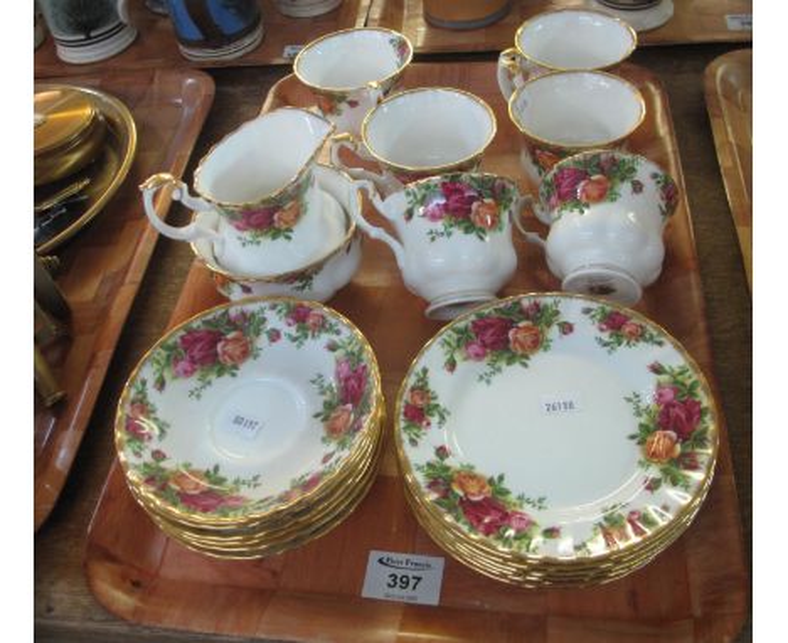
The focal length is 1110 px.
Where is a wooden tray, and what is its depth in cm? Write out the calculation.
Position in the image: (111, 261)
Opposite edges: (37, 527), (175, 69)
Apparent size = √((175 - 37)² + (527 - 69)²) = 478 px
True size ≈ 30.0 cm
Distance from the camera = focal length × true size / apparent size = 1110 × 30.0 / 478 = 69.7 cm
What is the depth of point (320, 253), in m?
0.608
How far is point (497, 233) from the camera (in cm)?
59.4
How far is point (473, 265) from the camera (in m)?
0.592
